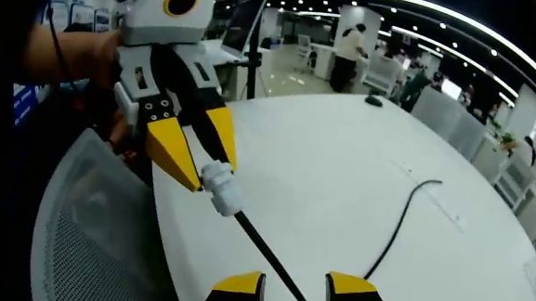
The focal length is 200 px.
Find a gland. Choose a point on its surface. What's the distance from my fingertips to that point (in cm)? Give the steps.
Where the fingertips would meet: at (293, 268), depth ~ 12.5 cm
Gland: at (222, 187), depth ~ 11.3 cm
Forward = object depth - fingertip depth = 11.3 - 12.5 = -1.2 cm
Right of the fingertips ~ -4.3 cm
Down from the fingertips ~ -5.7 cm
Total distance = sqrt(forward**2 + right**2 + down**2) = sqrt((-1.2)**2 + (-4.3)**2 + (-5.7)**2) = 7.2 cm
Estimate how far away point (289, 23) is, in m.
4.641
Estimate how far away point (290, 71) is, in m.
4.029
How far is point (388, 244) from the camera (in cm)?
30.4
